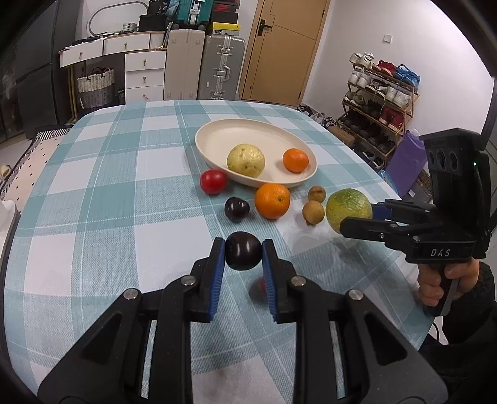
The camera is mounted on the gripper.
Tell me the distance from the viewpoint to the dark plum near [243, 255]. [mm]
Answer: 110 millimeters
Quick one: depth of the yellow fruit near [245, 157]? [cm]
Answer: 21.9 centimeters
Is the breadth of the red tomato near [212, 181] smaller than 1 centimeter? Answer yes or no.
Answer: No
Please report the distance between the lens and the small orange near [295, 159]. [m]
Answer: 0.278 meters
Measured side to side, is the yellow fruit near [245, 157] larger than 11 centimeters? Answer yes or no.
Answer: No
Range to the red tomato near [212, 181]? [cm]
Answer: 21.3 centimeters
